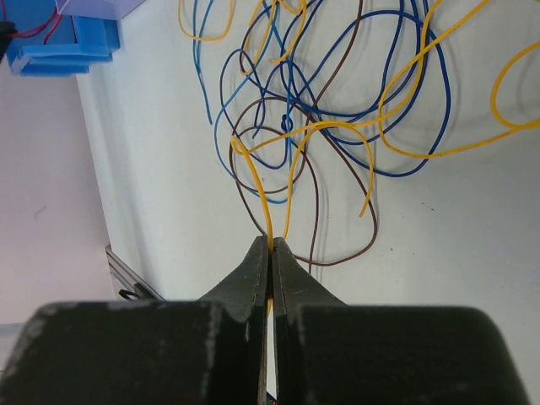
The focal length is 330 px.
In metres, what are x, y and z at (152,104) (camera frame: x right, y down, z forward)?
(-0.156, -0.129, 0.422)

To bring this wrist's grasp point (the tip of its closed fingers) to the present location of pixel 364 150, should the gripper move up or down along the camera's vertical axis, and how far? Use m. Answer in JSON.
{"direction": "up", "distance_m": 0.050}

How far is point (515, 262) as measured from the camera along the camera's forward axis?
0.513ft

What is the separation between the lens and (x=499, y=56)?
14.3 cm

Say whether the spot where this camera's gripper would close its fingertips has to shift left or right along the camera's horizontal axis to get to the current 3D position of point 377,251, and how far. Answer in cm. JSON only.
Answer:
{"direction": "right", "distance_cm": 6.9}

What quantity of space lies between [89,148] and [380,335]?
0.841m

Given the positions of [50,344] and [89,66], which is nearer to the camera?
[50,344]

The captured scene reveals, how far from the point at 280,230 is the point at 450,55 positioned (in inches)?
6.98

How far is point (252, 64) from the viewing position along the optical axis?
0.262 m

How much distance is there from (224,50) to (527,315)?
0.923 ft

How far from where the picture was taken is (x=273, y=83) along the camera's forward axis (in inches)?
9.77

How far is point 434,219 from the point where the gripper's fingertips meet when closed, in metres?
0.096

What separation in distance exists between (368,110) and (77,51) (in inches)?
15.80

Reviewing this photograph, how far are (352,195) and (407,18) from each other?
0.344ft

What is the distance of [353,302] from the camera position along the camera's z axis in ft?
0.792

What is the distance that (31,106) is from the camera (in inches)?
25.89

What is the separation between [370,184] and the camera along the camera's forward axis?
0.675 feet

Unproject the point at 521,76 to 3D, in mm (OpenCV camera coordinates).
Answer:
(106, -55, 139)

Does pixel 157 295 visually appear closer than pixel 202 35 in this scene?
No

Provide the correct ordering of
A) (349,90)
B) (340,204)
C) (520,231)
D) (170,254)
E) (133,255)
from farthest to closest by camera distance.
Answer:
(133,255) → (170,254) → (340,204) → (349,90) → (520,231)

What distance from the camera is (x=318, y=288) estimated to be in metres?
0.086

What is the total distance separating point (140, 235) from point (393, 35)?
20.71 inches

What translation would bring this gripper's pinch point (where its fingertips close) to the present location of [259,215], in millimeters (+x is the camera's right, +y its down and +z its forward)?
(-12, -7, 153)

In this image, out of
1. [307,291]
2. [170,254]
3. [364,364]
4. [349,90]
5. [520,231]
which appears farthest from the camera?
[170,254]

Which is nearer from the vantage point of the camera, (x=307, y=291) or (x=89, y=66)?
(x=307, y=291)

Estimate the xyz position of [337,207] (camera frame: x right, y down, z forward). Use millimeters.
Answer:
(45, 2, 232)

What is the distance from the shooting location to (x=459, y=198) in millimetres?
169
